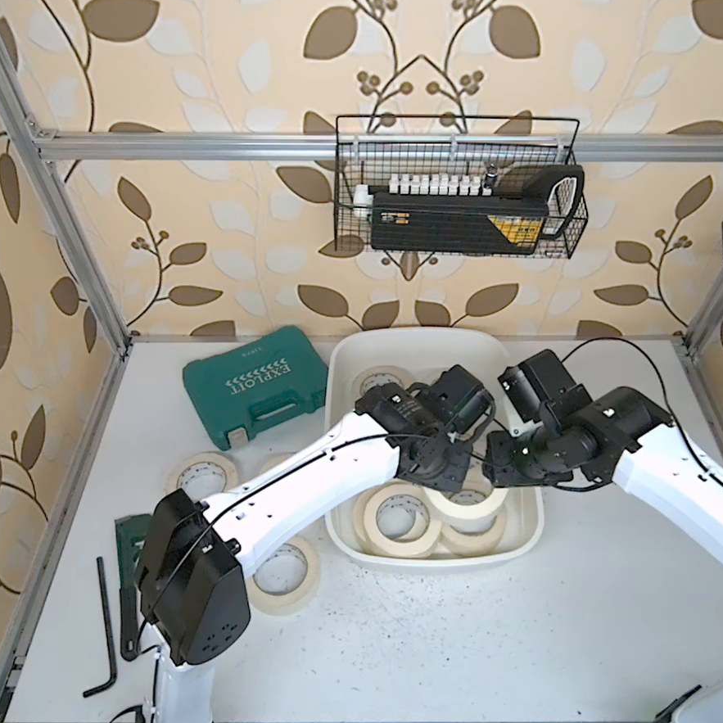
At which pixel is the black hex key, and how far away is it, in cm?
(113, 671), 82.2 cm
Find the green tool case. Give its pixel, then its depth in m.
(240, 390), 1.085 m
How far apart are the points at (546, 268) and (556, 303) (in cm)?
9.2
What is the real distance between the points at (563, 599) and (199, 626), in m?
0.620
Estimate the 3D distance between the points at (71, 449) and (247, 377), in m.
0.353
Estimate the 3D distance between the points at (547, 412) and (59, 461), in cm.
85.8
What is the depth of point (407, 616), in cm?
88.1
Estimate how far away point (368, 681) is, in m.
0.824
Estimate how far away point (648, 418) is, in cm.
55.7
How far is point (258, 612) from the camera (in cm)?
88.6
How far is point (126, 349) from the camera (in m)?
1.261
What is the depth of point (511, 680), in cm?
83.8
